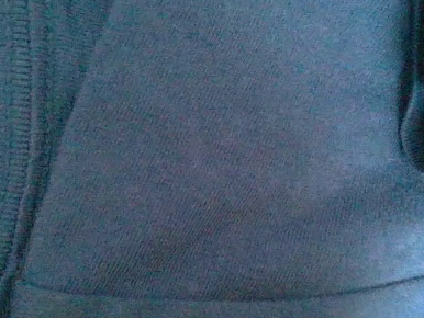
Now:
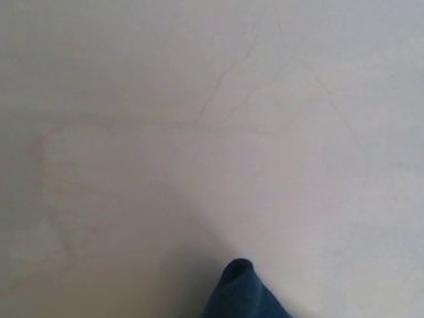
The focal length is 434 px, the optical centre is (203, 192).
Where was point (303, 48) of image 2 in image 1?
out of view
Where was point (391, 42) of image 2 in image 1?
out of view
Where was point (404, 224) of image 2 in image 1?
out of view
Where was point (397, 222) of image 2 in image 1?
out of view
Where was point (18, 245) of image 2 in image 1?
out of view
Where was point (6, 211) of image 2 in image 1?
out of view
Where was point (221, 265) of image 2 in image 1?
out of view
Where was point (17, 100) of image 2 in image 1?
out of view
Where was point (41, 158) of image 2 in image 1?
out of view
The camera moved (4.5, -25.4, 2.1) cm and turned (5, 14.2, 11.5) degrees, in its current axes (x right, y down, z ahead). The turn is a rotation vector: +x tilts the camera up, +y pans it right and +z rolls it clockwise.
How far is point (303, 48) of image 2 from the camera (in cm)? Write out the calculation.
In image 1: out of view, so can't triangulate
Estimated depth ≈ 10.8 cm
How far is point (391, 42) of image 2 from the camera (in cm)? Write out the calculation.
In image 1: out of view, so can't triangulate
Estimated depth ≈ 12.4 cm
